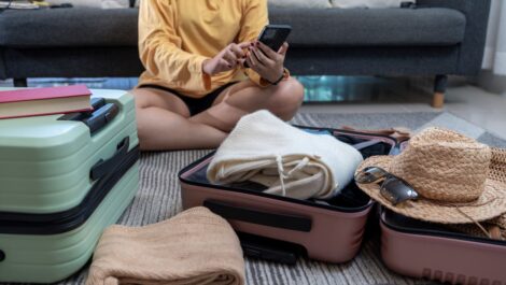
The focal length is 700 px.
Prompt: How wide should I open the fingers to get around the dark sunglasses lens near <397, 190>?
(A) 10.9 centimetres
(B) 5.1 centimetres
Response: (B) 5.1 centimetres

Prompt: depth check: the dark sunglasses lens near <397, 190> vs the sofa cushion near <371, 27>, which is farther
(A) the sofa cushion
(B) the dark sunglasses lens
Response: (A) the sofa cushion

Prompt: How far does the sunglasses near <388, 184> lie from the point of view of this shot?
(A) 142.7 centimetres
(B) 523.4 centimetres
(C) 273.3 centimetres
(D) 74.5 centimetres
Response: (A) 142.7 centimetres

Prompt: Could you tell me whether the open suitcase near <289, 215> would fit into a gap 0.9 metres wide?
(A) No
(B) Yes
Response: (B) Yes

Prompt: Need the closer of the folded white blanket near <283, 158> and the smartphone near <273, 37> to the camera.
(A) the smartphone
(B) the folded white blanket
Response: (B) the folded white blanket

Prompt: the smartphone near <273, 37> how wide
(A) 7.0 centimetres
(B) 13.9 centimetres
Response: (A) 7.0 centimetres

